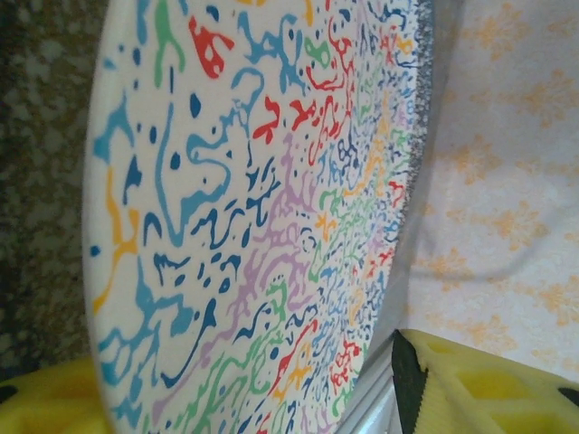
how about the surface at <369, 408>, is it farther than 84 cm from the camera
no

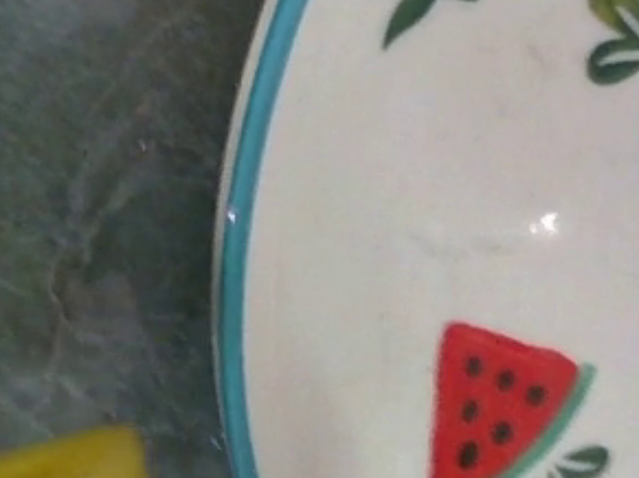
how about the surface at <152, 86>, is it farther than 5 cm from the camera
yes

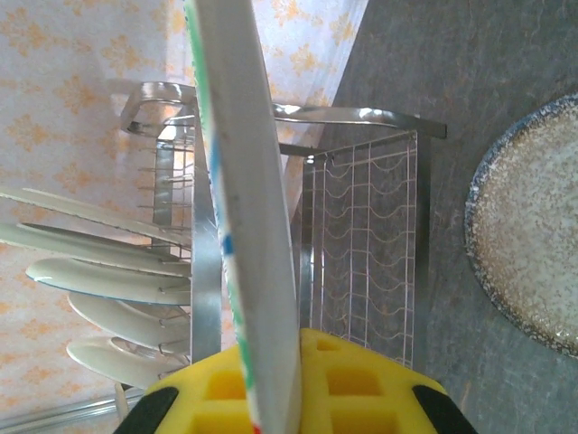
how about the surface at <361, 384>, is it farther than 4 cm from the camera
yes

